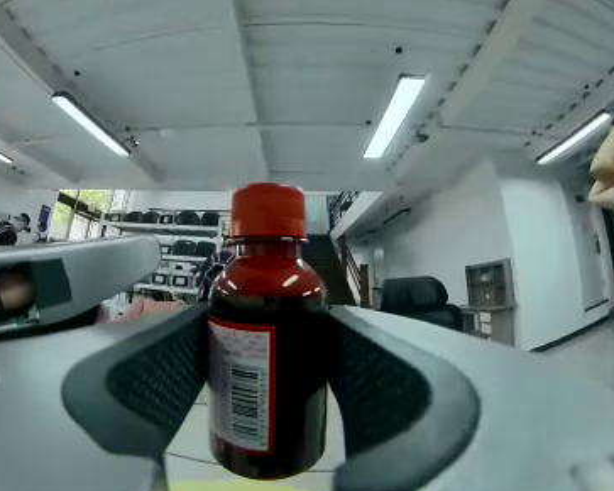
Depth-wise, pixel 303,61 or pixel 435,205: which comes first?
In the depth comparison of pixel 303,61 and pixel 435,205, the closer one is pixel 303,61.
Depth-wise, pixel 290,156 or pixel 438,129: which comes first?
In the depth comparison of pixel 290,156 and pixel 438,129, the closer one is pixel 438,129.
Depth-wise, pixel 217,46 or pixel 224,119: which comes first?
In the depth comparison of pixel 217,46 and pixel 224,119, the closer one is pixel 217,46.
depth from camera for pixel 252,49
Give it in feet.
From the viewpoint of this photo, pixel 252,49 is 5.0 ft away.
